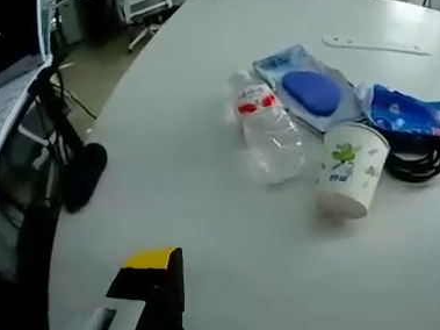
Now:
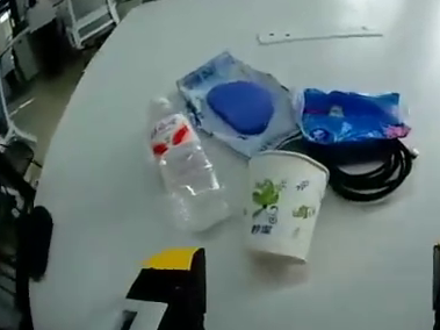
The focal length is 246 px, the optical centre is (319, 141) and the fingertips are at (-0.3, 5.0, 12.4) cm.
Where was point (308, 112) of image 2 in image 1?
[374, 103]
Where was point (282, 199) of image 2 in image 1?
[358, 158]
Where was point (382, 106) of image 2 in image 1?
[430, 110]
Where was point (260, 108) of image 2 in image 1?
[330, 96]
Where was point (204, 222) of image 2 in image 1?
[280, 176]
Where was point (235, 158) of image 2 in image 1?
[308, 131]
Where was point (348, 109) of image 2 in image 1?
[404, 108]
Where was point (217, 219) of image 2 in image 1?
[288, 176]
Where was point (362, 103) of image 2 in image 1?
[415, 105]
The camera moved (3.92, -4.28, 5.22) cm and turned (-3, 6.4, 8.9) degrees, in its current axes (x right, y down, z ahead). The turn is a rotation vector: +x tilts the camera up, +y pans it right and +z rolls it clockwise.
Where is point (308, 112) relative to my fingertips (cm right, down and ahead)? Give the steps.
In image 1: (374, 103)
Lens distortion: small
Without the rotation = (374, 103) rotated by (3, -6.4, -8.9) degrees = (339, 85)
Disparity in x = 339 − 308 = 31 px
Pixels from centre = 339 − 319 = 20 px
Depth = (focal length × move right − pixels from centre × move ahead) ÷ disparity = (246 × 3.92 − 20 × 5.22) ÷ 31 = (964.32 − 104.4) ÷ 31 = 859.92 ÷ 31 = 27.7 cm
Right of the camera = (x − centre x) × depth ÷ focal length = (308 − 319) × 27.7 ÷ 246 = -1.2 cm
Down from the camera = (y − centre y) × depth ÷ focal length = (112 − 141) × 27.7 ÷ 246 = -3.3 cm
Offset = (right, down, depth) − fingertips = (-1.2, -3.3, 27.7) − (-0.3, 5.0, 12.4) = (-0.9, -8.3, 15.3) cm
Between the fingers? no
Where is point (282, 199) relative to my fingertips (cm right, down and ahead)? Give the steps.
In image 1: (358, 158)
Lens distortion: small
Without the rotation = (358, 158) rotated by (3, -6.4, -8.9) degrees = (331, 141)
Disparity in y = 141 − 199 = -58 px
Pixels from centre = 141 − 141 = 0 px
Depth = (focal length × move down − pixels from centre × move ahead) ÷ disparity = (246 × (-4.28) − 0 × 5.22) ÷ (-58) = (-1052.88 − 0) ÷ (-58) = -1052.88 ÷ (-58) = 18.2 cm
Right of the camera ≈ -2.8 cm
Down from the camera ≈ 4.4 cm
Offset = (right, down, depth) − fingertips = (-2.8, 4.4, 18.2) − (-0.3, 5.0, 12.4) = (-2.5, -0.6, 5.8) cm
Between the fingers? no
